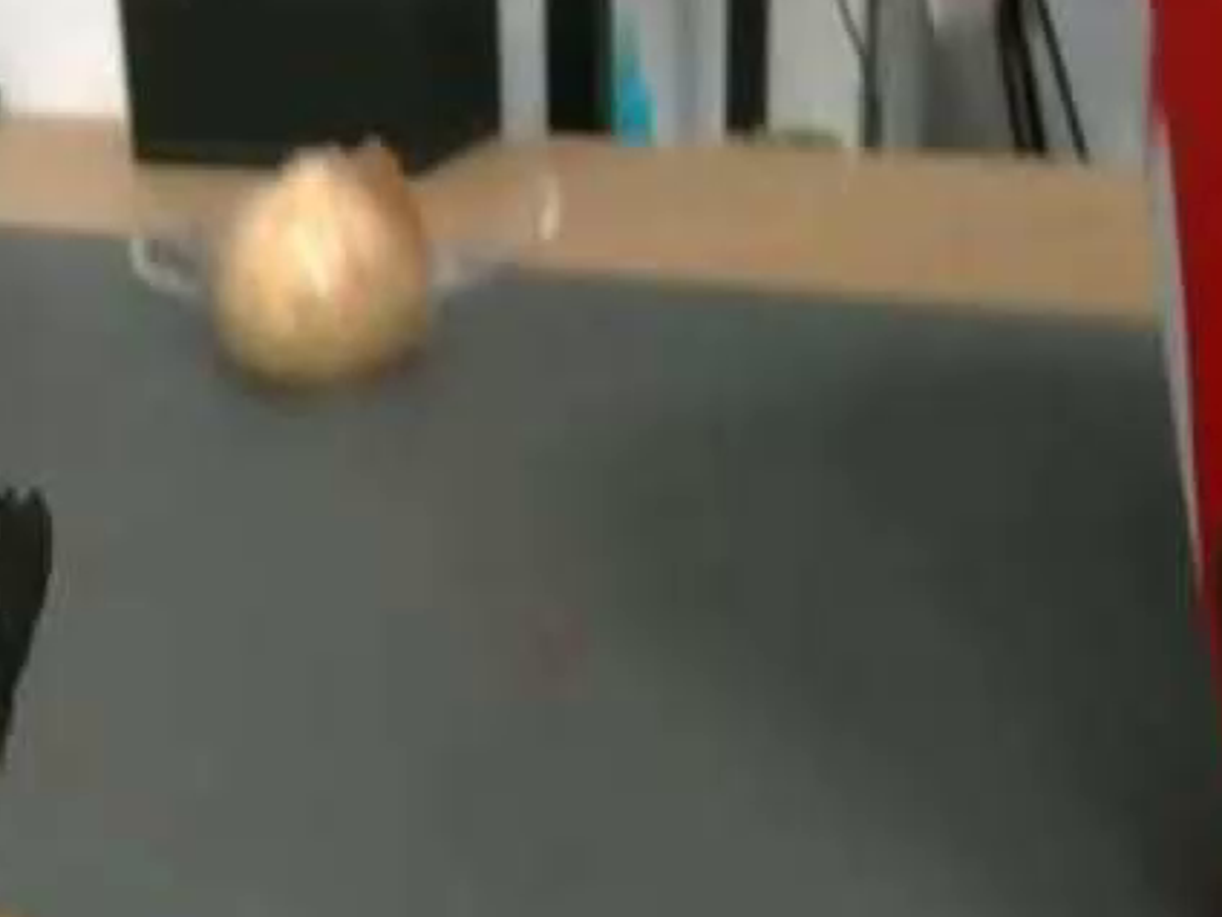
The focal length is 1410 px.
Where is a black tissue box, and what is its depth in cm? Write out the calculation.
Position in the image: (283, 53)
Edges: (126, 66), (497, 47)
Apparent size = sqrt((497 - 126)^2 + (66 - 47)^2) = 371 px
True size ≈ 22.8 cm
Distance from the camera = focal length * true size / apparent size = 1410 * 22.8 / 371 = 86.7 cm
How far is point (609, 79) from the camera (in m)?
1.066
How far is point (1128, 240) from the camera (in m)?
0.645
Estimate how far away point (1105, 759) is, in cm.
31.9
